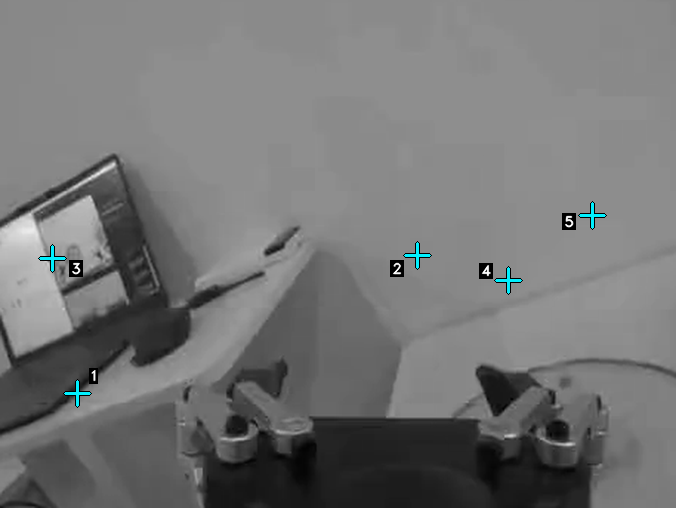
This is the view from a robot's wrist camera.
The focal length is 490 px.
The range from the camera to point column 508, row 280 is 70 centimetres.
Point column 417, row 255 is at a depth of 73 centimetres.
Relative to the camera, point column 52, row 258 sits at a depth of 87 centimetres.
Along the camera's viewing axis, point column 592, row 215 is 65 centimetres out.
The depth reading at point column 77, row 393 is 57 centimetres.
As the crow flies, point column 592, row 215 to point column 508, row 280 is 14 centimetres.
